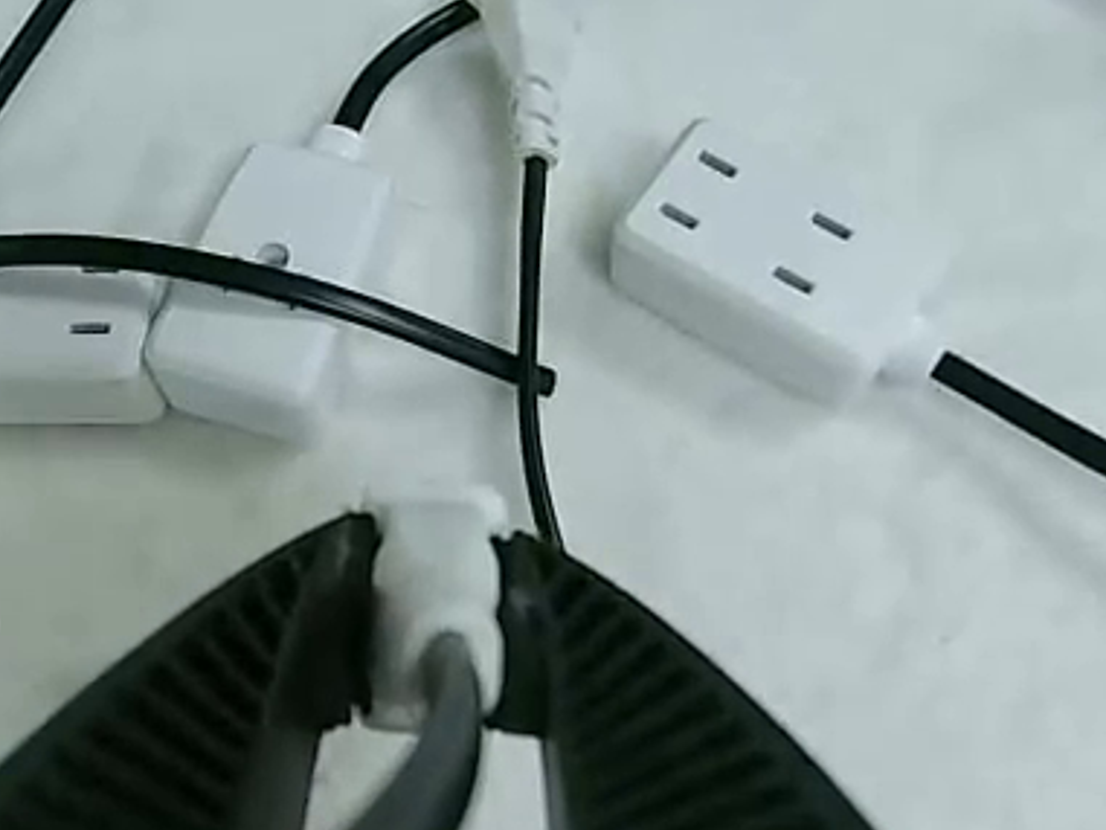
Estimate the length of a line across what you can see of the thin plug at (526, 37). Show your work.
Actual span ≈ 1.7 cm
Edges: (494, 47), (575, 24)
Apparent span = √((575 − 494)² + (47 − 24)²) = 84 px
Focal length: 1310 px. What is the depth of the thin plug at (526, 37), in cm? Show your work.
Distance = focal length × actual span ÷ apparent span = 1310 × 1.7 ÷ 84 = 26.5 cm
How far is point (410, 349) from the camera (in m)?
0.23
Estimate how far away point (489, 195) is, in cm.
24.8
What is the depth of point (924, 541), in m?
0.21
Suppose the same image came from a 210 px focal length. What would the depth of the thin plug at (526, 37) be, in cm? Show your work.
Distance = focal length × actual span ÷ apparent span = 210 × 1.7 ÷ 84 = 4.2 cm
